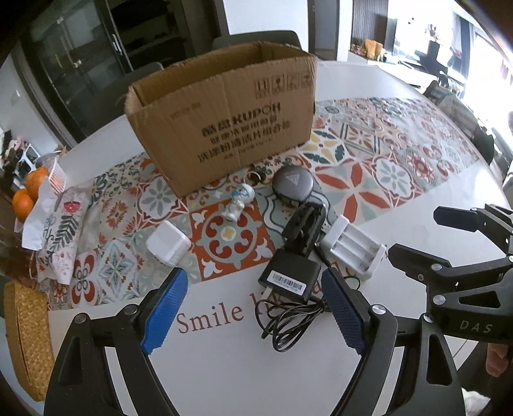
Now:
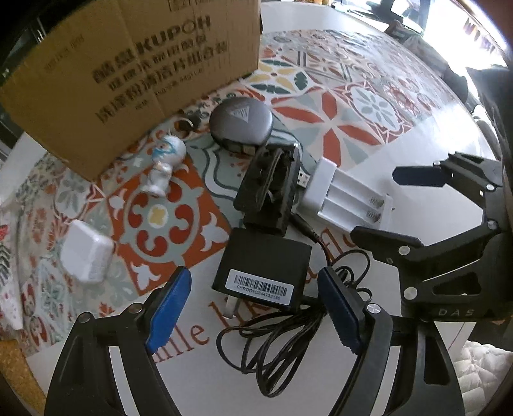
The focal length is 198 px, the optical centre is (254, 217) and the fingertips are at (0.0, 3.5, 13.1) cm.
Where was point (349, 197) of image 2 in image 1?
[354, 243]
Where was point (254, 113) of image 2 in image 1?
[301, 179]
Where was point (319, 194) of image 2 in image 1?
[333, 238]
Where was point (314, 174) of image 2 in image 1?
[332, 225]
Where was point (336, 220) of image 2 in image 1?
[342, 257]
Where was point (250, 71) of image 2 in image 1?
[304, 141]
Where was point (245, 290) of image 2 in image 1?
[278, 283]
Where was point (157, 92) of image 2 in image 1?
[239, 151]
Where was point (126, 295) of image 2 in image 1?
[191, 279]
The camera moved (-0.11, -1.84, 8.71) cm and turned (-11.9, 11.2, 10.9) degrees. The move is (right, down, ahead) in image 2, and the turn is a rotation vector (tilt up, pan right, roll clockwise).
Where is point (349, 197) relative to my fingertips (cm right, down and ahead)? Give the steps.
Same point in image 1: (354, 243)
Lens distortion: too large to triangulate
Depth by eye ~ 14.7 cm
Right of the camera ~ 7.8 cm
Down from the camera ~ -1.6 cm
Offset = (right, down, depth) - fingertips = (7.8, -1.6, 14.7) - (0.0, 3.5, 13.1) = (7.8, -5.1, 1.6) cm
Between the fingers? no
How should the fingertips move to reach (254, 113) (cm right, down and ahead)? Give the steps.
Same point in image 1: (301, 179)
Lens distortion: too large to triangulate
Depth by eye ~ 14.3 cm
Right of the camera ~ 0.0 cm
Down from the camera ~ -8.4 cm
Offset = (right, down, depth) - fingertips = (0.0, -8.4, 14.3) - (0.0, 3.5, 13.1) = (0.0, -11.9, 1.2) cm
Between the fingers? no
